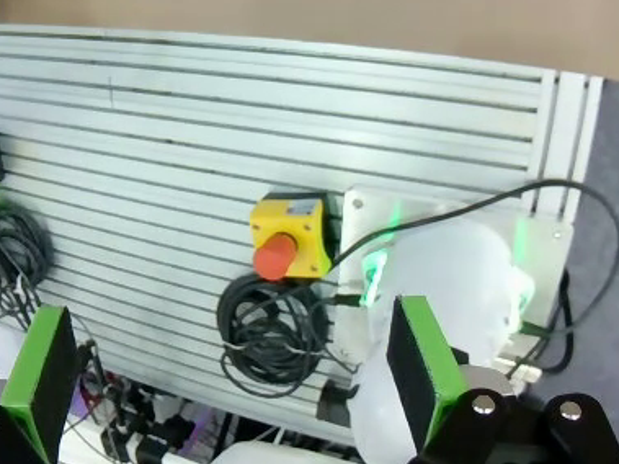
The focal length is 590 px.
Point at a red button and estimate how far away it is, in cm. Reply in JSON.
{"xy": [273, 260], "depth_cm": 57.0}
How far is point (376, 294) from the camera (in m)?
0.551
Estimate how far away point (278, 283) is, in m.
0.682
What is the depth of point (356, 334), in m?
0.665
